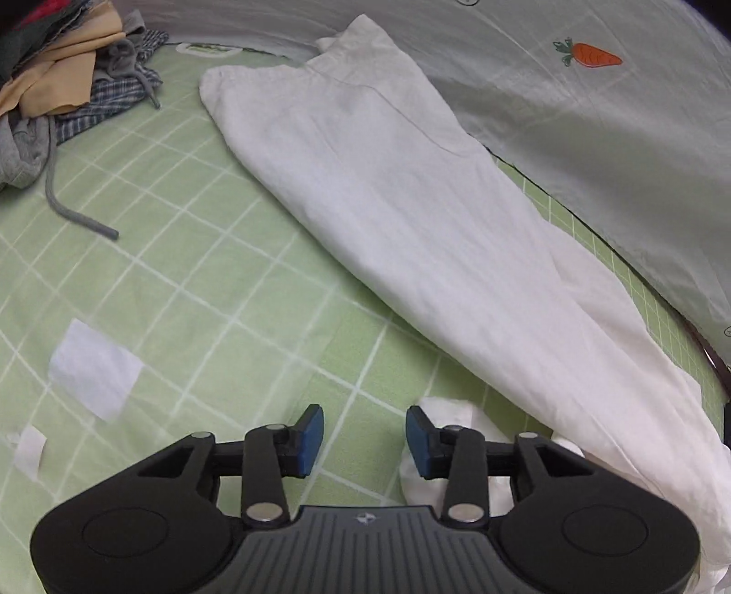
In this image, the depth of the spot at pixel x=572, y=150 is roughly 30 cm.
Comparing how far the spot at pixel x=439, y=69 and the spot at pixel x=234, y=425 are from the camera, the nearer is the spot at pixel x=234, y=425.
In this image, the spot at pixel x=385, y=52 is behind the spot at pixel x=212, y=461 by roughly 18 cm.
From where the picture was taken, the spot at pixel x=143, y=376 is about 15 cm away.
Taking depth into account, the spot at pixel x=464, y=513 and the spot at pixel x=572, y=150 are 41 cm apart.
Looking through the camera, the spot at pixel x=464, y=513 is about 6 cm away.
